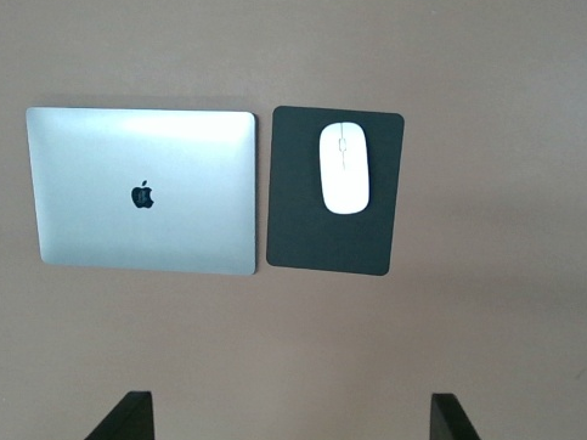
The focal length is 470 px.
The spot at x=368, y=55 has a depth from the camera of 22.6 inches.
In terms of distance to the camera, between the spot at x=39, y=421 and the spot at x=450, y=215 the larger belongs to the spot at x=39, y=421.
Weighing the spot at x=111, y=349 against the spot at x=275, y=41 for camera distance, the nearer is the spot at x=275, y=41.
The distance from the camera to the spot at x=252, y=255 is 24.7 inches.
